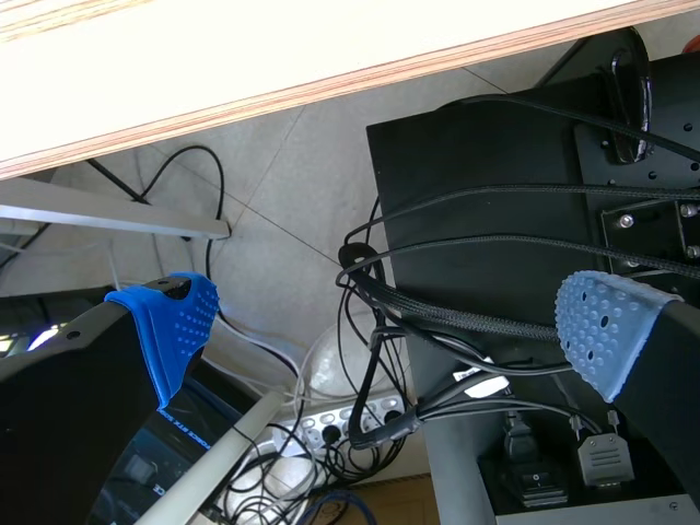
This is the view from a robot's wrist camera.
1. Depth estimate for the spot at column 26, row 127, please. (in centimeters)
~14.3 cm.
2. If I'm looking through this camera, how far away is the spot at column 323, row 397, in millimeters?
~876 mm.
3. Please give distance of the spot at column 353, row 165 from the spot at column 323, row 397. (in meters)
~0.471 m.
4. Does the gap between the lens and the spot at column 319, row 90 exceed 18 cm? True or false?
False.
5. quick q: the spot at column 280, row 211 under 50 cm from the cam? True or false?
False.
